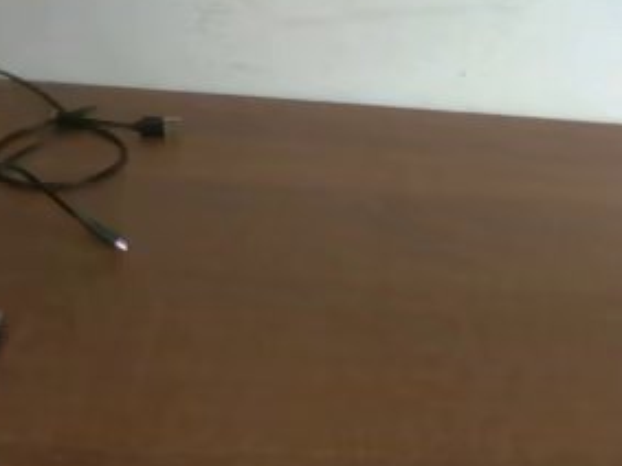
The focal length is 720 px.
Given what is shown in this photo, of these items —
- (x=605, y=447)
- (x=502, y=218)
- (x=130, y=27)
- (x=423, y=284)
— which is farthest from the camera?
(x=130, y=27)

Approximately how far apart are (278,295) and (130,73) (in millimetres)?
314

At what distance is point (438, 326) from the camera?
1.256 ft

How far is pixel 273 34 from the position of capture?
0.60 m

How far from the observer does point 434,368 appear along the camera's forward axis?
0.36 m

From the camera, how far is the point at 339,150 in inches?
21.56

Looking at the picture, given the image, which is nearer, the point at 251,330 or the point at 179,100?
the point at 251,330

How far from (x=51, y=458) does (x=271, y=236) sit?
0.19 metres

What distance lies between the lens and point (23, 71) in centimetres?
61.7

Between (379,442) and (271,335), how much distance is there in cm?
8.3

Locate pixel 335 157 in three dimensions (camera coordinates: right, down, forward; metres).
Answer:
(0.018, -0.058, 0.536)

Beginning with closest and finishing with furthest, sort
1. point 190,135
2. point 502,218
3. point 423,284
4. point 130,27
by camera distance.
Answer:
point 423,284 → point 502,218 → point 190,135 → point 130,27

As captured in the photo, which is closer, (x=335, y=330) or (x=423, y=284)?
(x=335, y=330)

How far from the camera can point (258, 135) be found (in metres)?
0.56

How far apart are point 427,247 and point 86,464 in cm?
23.7

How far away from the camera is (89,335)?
0.36 meters

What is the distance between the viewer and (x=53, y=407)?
31.9 centimetres

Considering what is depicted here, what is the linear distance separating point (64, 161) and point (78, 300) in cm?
15.8

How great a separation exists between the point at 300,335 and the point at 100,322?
4.00 inches

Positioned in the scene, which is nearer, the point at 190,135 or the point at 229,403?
the point at 229,403

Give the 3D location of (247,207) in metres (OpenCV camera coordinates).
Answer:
(-0.042, -0.017, 0.470)

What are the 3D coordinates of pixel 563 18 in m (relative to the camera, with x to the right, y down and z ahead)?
(0.212, -0.180, 0.583)

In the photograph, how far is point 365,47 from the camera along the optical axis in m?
0.60
